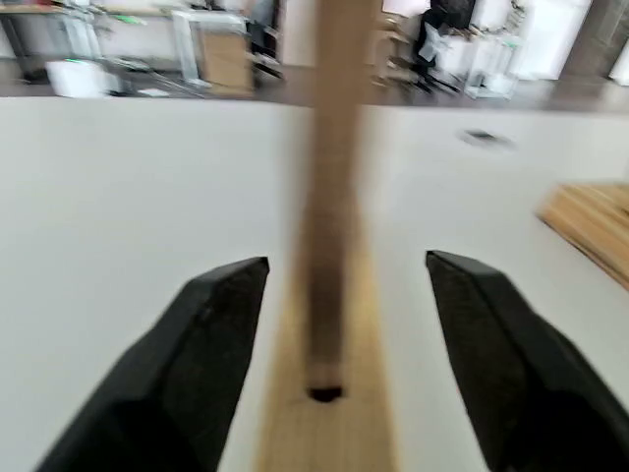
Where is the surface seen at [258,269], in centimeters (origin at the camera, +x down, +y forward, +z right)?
(0.5, 8.5, -2.0)

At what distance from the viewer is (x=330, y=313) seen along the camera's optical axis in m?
0.08

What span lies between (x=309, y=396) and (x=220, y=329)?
4.9 centimetres

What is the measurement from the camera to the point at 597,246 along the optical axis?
0.639 ft

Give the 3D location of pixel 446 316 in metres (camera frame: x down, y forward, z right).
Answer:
(0.018, 0.083, 0.032)

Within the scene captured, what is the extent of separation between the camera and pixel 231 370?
72 mm

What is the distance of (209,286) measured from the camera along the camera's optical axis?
0.07 m

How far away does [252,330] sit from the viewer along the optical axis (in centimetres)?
8.3

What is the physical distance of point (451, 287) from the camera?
0.257 ft

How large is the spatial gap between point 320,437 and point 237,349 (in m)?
0.04

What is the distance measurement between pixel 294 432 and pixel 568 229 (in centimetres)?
22.9

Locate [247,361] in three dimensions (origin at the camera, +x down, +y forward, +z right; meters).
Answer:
(0.030, 0.080, -0.022)

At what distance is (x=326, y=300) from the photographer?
82 mm

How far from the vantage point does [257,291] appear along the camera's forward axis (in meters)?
0.09

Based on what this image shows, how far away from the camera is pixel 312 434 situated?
93mm

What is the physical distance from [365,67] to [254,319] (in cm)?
6.7

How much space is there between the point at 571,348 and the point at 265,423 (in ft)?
0.28

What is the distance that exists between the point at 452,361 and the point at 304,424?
0.165 ft
